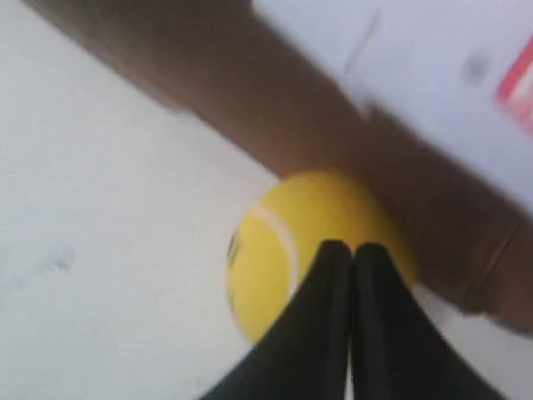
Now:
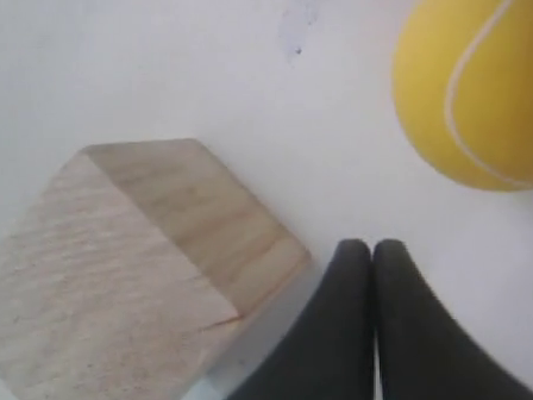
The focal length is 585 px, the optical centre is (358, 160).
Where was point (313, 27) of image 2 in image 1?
[0, 313]
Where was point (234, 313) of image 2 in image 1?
out of view
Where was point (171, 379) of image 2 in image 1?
out of view
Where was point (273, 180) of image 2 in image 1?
out of view
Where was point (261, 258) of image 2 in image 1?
out of view
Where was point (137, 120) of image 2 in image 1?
out of view
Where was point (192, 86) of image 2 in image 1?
out of view
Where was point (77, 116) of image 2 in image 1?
out of view
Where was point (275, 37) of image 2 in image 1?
out of view
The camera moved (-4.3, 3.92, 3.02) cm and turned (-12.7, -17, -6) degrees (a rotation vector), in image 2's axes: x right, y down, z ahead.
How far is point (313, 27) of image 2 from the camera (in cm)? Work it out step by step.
In image 1: (0, 313)
Lens distortion: small
Corrected for the turn = (0, 313) rotated by (12.7, 17, 6) degrees = (207, 145)
Parallax in y = 145 - 27 = 118 px
Pixels from centre = 145 - 160 = -15 px
Depth = (focal length * move down - pixels from centre * move ahead) / parallax = (585 * 3.92 - (-15) * 3.02) / 118 = (2293.2 - (-45.3)) / 118 = 2338.5 / 118 = 19.8 cm
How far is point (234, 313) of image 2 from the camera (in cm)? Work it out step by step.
In image 1: out of view, so can't triangulate
Estimated depth ~ 14.0 cm
